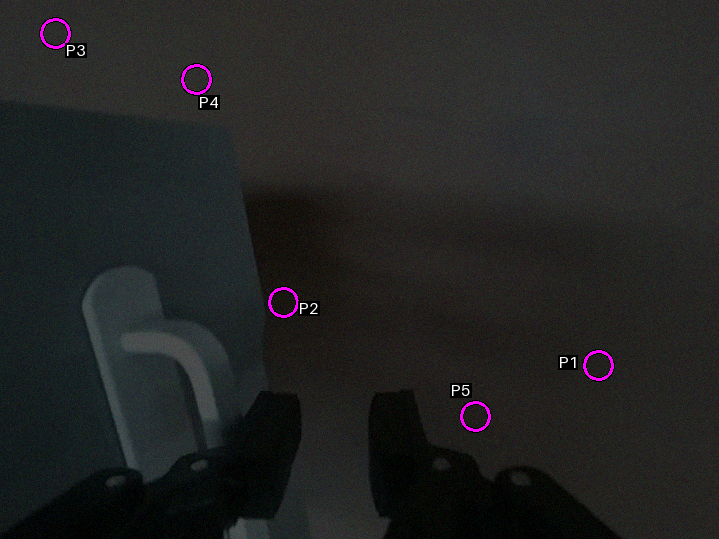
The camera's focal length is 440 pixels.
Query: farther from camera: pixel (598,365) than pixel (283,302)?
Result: No.
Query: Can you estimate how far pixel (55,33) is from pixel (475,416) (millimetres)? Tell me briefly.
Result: Around 536 millimetres.
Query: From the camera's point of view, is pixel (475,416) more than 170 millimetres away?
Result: Yes.
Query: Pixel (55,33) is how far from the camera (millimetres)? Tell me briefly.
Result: The depth is 415 millimetres.
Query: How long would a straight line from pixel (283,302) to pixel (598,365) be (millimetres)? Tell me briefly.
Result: ~278 millimetres
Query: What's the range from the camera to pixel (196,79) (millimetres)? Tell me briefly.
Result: Roughly 385 millimetres.
